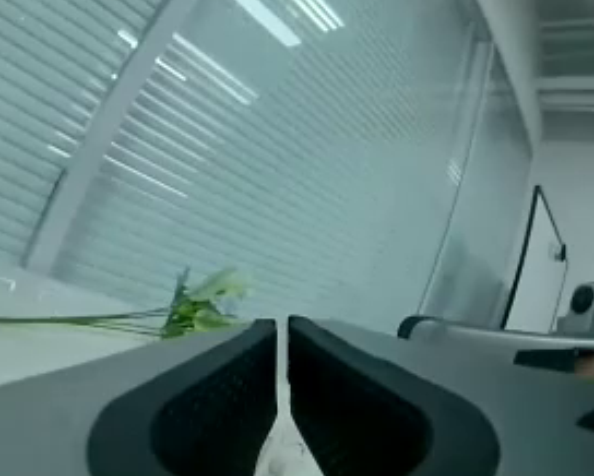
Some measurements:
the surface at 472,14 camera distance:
1004 millimetres
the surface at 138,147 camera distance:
414 millimetres
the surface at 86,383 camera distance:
67 millimetres
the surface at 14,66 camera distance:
273 millimetres
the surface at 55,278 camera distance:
385 millimetres
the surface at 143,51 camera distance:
363 millimetres
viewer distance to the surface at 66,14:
287 millimetres
